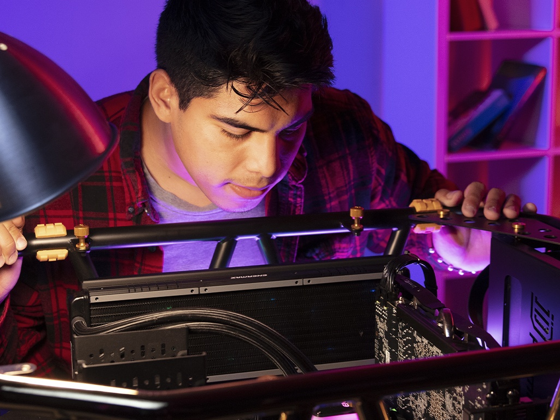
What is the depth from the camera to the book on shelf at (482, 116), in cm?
216.2
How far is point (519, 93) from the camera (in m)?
2.18
